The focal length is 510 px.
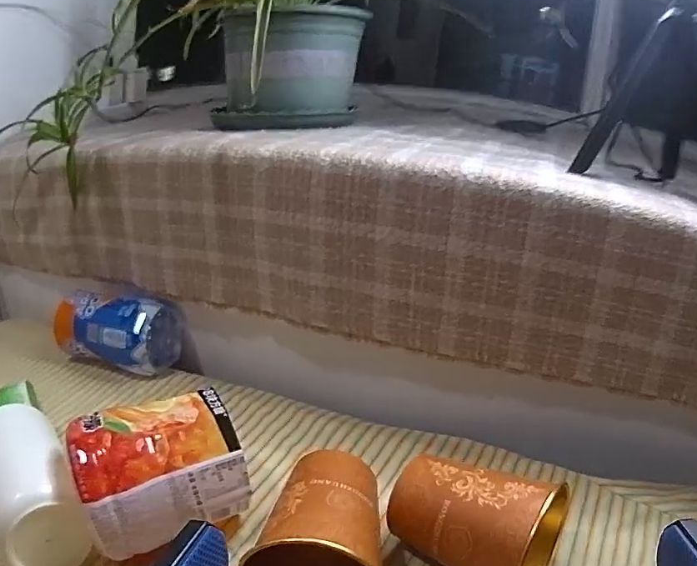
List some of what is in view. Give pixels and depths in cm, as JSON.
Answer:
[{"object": "potted plant", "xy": [291, 55], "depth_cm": 43.1}, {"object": "plaid-covered sill", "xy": [453, 255], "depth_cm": 32.4}]

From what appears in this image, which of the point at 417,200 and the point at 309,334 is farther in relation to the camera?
the point at 309,334

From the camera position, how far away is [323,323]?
0.38 m

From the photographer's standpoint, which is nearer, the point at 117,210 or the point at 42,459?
the point at 42,459

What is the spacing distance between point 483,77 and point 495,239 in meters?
0.83

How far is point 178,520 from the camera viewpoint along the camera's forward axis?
0.25 m

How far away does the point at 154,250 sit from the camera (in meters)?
0.43

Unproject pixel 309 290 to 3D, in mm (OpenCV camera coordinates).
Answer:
(-28, 5, 376)

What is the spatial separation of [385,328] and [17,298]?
0.49 m

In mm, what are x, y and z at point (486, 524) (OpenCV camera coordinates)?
(64, 116, 220)

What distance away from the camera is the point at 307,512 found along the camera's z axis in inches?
8.66

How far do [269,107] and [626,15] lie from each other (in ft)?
2.58

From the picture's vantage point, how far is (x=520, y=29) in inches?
36.78

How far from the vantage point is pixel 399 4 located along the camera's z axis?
39.79 inches

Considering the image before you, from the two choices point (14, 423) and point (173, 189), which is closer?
point (14, 423)

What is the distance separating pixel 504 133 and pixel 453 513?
0.40 metres

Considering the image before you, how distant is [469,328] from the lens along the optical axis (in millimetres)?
337

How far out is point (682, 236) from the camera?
10.22 inches
